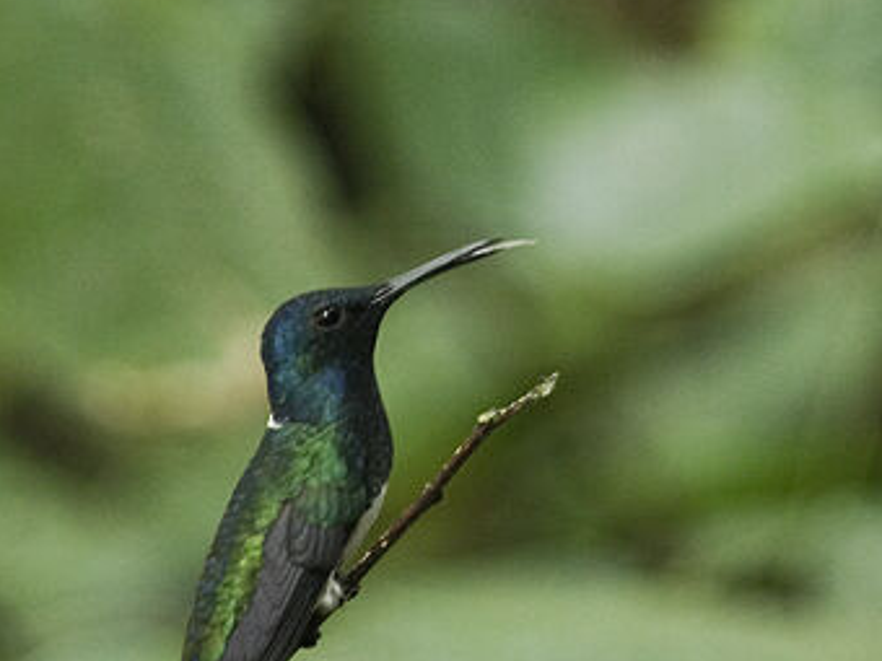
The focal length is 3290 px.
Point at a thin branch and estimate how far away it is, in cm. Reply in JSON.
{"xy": [442, 480], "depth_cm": 49.3}
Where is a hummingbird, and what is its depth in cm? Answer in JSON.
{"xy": [284, 527], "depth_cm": 50.4}
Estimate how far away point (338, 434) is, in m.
0.501
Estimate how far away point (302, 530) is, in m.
0.499
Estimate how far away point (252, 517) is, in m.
0.514
